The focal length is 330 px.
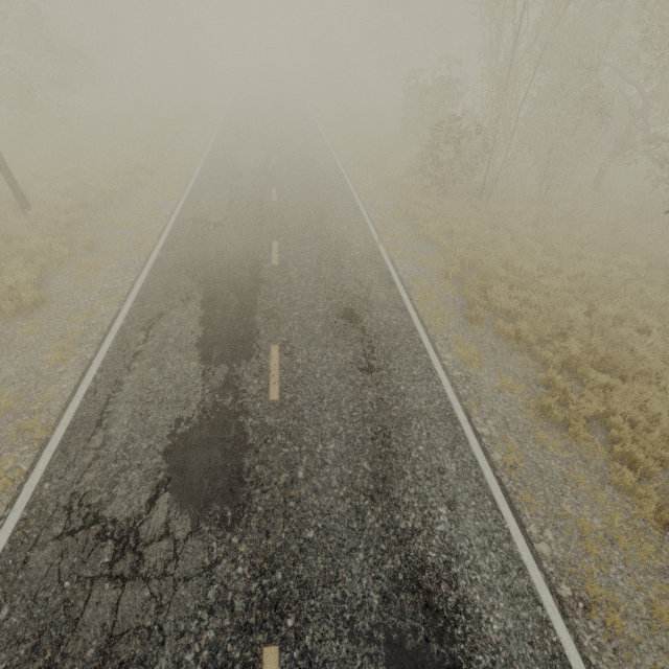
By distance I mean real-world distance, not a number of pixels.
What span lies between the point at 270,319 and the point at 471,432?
5.06m

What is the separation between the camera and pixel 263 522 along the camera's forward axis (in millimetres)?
4809

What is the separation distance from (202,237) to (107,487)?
821 centimetres

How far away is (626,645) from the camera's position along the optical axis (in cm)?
431

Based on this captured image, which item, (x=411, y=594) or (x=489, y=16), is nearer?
(x=411, y=594)

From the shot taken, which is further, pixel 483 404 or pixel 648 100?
pixel 648 100

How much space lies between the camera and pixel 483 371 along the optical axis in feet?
25.2

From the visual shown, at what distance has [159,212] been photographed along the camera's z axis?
41.8 ft

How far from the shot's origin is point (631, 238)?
13.0 metres

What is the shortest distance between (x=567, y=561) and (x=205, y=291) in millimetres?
9106

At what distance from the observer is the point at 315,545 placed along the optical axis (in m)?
4.65

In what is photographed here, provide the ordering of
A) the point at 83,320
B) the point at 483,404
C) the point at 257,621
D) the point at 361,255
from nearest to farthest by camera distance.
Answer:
the point at 257,621 < the point at 483,404 < the point at 83,320 < the point at 361,255

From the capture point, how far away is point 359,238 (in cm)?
1188

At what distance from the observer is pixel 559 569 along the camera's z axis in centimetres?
488

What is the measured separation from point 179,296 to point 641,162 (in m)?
31.3

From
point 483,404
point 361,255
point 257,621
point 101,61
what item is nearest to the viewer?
point 257,621

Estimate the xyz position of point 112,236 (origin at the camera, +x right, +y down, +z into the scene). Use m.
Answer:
(-7.42, -3.26, 11.17)

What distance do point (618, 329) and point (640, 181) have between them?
17.1 metres

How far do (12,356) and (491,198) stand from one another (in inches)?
713

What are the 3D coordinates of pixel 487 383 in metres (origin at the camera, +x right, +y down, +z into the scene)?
(3.43, 1.09, 7.50)

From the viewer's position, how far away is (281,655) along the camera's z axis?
12.5ft

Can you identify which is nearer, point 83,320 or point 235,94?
point 83,320

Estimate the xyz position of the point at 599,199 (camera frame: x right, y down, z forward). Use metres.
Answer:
(13.12, -6.70, 16.56)
